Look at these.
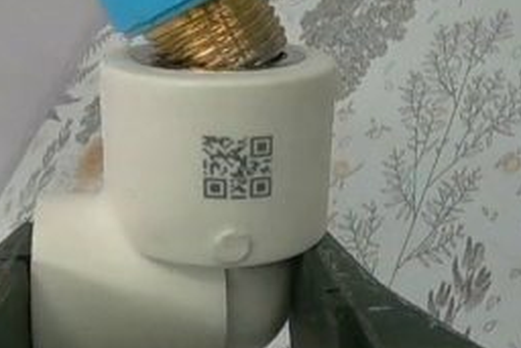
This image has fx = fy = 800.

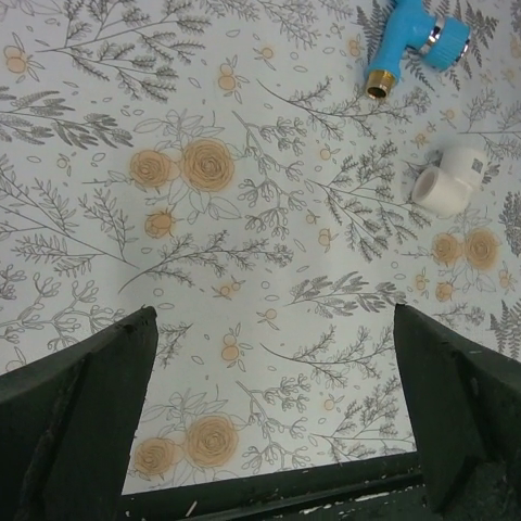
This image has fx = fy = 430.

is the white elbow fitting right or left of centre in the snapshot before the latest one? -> Left
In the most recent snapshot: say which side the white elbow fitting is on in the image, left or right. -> Right
